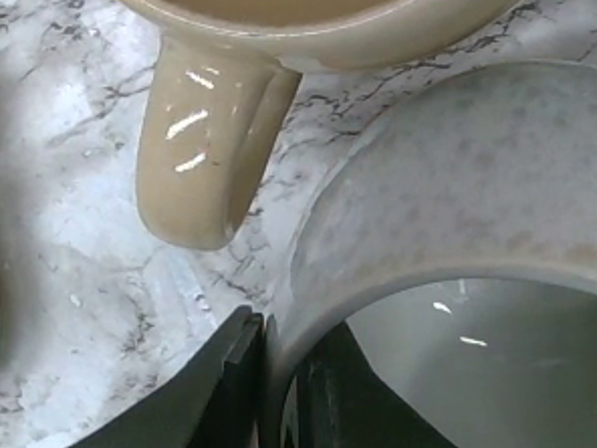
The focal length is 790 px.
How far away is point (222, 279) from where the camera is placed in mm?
228

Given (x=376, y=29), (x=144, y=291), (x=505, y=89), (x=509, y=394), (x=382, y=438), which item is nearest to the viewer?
(x=382, y=438)

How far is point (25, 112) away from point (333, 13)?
13.7 centimetres

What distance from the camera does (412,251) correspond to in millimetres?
108

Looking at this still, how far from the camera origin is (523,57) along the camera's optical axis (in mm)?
191

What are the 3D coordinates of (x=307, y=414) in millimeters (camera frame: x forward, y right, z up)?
(96, 1, -23)

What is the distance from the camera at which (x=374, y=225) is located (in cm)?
11.7

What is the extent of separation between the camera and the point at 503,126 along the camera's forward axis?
0.119 meters

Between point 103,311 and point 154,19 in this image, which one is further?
point 103,311

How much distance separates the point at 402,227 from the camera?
114 mm

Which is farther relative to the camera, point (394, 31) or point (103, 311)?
point (103, 311)

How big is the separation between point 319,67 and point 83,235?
0.134 meters

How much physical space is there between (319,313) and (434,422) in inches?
2.79

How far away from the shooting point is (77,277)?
23.8 cm

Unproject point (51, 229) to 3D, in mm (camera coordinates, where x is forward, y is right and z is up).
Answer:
(234, -72, -1)

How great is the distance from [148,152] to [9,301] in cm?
13.6

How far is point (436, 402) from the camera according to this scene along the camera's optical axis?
0.176 metres

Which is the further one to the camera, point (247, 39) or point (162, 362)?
point (162, 362)

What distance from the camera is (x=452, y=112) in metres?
0.127

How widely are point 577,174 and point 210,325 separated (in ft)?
0.478

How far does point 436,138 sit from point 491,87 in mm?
15

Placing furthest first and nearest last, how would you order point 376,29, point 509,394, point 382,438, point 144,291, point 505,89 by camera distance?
point 144,291
point 509,394
point 505,89
point 376,29
point 382,438

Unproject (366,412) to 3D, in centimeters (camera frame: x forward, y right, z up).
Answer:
(9.1, 0.8, -2.2)
